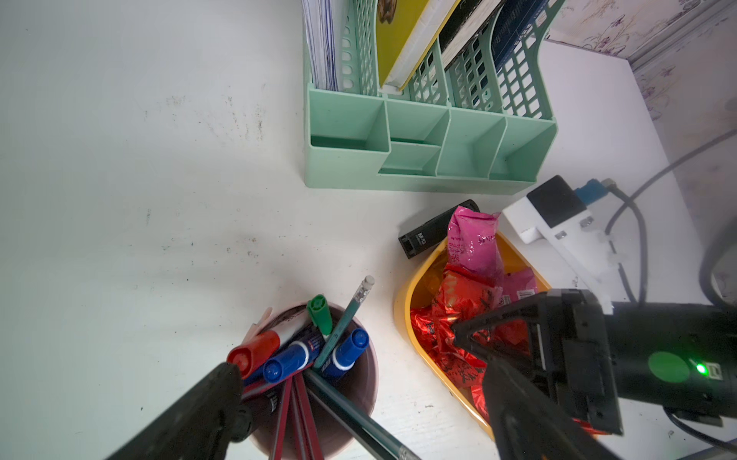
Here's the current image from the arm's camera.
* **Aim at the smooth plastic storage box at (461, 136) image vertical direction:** up
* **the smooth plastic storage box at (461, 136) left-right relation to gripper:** right
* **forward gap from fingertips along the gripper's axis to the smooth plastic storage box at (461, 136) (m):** 0.309
